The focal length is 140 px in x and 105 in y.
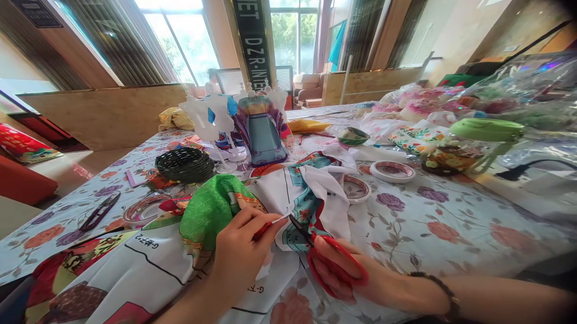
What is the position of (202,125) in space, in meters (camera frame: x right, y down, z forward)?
(-0.177, -0.116, 0.320)

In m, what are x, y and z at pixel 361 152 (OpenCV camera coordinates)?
(0.236, -0.045, 0.429)

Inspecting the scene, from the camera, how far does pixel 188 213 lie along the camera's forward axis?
7.93 inches

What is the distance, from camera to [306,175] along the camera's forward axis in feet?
0.991

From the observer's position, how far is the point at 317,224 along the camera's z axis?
24.0 cm

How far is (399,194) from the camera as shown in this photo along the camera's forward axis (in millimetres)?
305

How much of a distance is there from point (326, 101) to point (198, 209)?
2.958 m

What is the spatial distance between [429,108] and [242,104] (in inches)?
24.93

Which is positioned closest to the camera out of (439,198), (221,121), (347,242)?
(347,242)

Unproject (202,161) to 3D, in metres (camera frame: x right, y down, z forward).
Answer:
(-0.193, -0.009, 0.345)

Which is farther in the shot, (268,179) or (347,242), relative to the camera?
(268,179)

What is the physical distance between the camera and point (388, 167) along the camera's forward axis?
39.2 centimetres

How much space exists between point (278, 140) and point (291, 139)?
0.218 metres

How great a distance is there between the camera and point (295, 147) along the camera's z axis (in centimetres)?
53.9

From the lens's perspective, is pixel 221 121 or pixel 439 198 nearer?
pixel 439 198

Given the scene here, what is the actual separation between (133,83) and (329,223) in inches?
112.85

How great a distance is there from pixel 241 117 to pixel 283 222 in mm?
292

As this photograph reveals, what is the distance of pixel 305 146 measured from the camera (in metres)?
0.542

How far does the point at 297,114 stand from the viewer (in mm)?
1016

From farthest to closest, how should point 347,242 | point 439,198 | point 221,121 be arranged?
1. point 221,121
2. point 439,198
3. point 347,242

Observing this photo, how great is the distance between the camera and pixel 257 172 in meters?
0.397

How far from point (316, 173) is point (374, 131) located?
41.9 centimetres
